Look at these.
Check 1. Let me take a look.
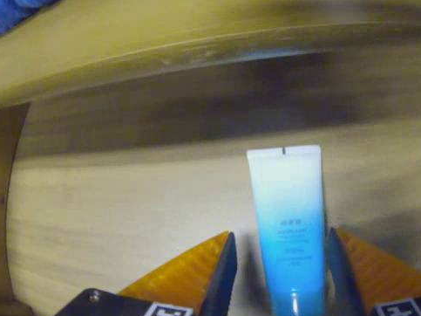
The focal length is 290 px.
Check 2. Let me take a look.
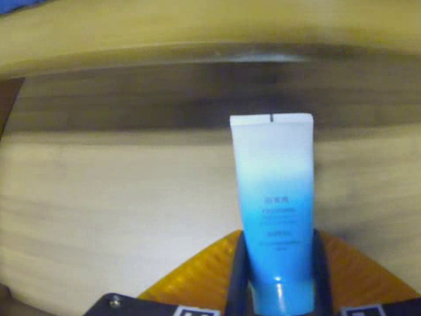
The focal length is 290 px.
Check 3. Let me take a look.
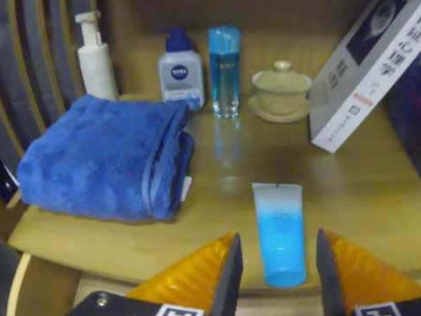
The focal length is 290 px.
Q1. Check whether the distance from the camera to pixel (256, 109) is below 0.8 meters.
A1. yes

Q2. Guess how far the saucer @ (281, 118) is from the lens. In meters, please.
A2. Roughly 0.353 meters.

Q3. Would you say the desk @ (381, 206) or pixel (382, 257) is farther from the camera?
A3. The desk @ (381, 206) is the farther one.

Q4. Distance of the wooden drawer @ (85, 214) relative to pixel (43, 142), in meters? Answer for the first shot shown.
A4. It comes to 0.100 meters.

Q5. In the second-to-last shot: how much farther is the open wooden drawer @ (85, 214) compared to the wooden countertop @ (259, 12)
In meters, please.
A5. Looks like 0.092 meters.

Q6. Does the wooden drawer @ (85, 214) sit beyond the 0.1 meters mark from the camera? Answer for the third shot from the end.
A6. yes

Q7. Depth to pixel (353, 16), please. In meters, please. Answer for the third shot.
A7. 0.336 meters from the camera.

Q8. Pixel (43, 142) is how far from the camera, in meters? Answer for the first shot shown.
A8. 0.250 meters, roughly.

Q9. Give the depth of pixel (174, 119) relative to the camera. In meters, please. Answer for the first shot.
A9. Roughly 0.218 meters from the viewpoint.

